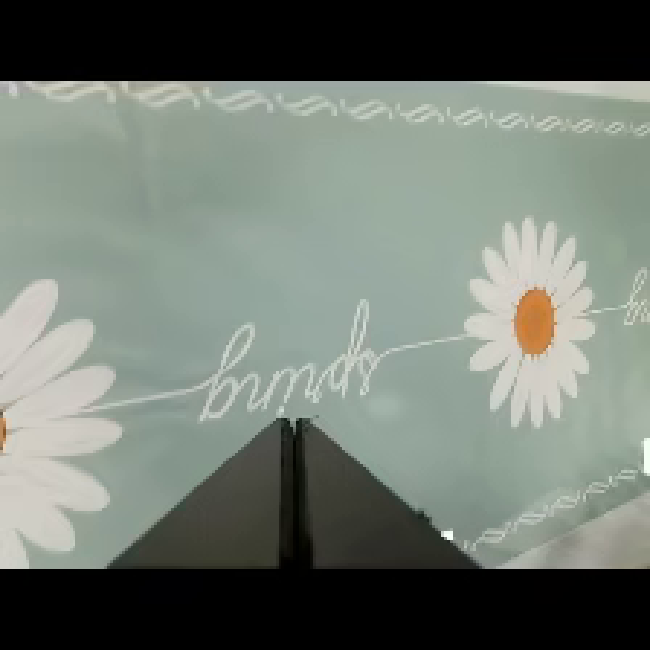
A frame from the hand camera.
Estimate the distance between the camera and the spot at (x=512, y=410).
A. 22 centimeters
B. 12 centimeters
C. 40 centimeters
C
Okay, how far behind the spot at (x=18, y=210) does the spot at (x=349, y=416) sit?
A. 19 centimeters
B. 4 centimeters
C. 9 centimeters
C
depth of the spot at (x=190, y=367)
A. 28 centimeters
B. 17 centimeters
A
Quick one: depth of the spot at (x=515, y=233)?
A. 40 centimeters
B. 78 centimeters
A
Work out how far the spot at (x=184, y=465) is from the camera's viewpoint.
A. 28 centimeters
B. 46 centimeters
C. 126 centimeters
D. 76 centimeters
A
